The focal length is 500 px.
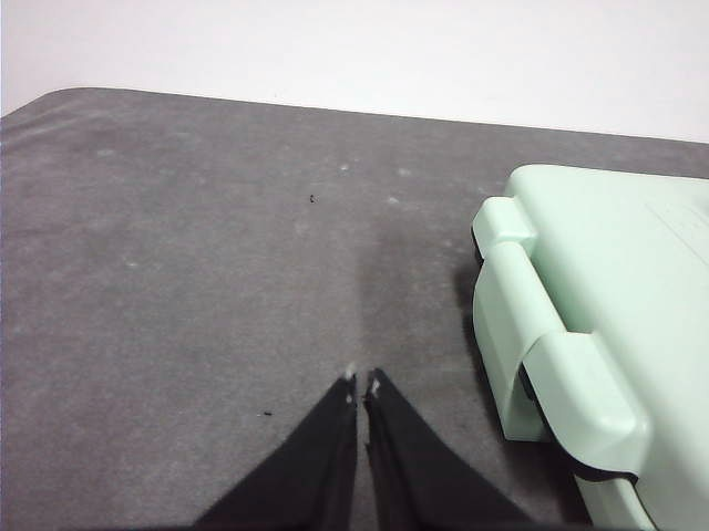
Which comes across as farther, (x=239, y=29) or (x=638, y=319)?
(x=239, y=29)

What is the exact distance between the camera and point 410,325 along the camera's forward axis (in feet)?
1.061

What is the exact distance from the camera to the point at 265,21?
0.626m

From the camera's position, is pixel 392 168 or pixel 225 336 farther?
pixel 392 168

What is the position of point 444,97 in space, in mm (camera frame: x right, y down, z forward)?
(112, -230, 689)

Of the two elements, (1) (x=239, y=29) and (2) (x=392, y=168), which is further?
(1) (x=239, y=29)

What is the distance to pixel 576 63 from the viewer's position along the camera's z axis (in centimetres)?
66.9

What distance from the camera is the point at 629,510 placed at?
0.560 feet

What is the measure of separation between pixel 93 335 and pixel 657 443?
27.9 cm

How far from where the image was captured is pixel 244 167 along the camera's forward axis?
1.644 feet

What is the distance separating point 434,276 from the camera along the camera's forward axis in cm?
37.4

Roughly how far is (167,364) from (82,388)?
41 mm

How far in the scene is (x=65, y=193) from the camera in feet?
1.381

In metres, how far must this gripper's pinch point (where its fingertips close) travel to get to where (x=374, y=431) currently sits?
0.025

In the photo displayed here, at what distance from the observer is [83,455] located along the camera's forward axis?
22.6 cm

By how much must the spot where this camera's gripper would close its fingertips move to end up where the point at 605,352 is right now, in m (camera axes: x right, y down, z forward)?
(0.093, 0.004, 0.073)

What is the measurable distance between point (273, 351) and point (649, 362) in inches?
7.50

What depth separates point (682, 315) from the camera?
20.8cm

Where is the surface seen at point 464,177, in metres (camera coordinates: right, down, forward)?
(0.108, -0.094, 0.534)

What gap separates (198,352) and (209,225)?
0.473 feet

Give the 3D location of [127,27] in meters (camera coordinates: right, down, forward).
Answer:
(-0.290, -0.296, 0.624)

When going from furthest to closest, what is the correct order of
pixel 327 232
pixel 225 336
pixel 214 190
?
pixel 214 190, pixel 327 232, pixel 225 336

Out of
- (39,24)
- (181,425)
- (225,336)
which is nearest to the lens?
(181,425)

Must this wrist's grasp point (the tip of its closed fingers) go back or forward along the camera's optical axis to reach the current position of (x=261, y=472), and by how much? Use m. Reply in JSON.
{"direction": "back", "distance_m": 0.046}

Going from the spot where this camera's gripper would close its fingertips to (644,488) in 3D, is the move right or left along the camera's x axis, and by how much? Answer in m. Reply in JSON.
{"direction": "right", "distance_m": 0.093}

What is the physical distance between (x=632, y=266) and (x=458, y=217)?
22.5 cm

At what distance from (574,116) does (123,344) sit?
0.656 meters
